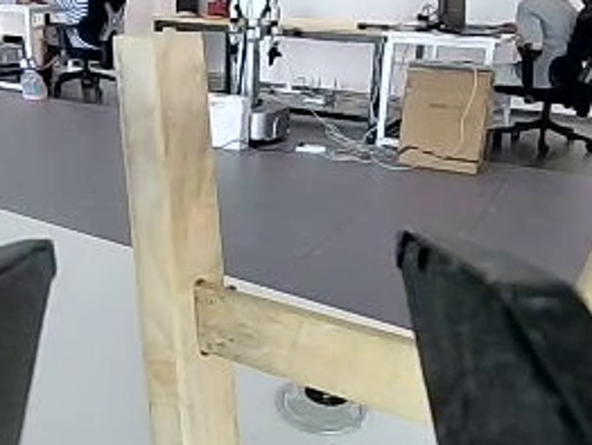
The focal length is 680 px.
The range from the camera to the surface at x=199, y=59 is 23.2 cm.
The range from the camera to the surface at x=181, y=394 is 24.2 cm.
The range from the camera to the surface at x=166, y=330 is 23.8 cm.
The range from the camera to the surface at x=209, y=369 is 25.2 cm.
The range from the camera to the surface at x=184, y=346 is 23.9 cm.
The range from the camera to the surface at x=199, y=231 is 24.2 cm.
